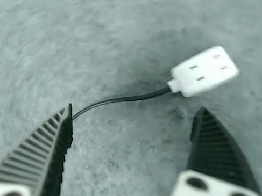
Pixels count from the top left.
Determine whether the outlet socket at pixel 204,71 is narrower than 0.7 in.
no
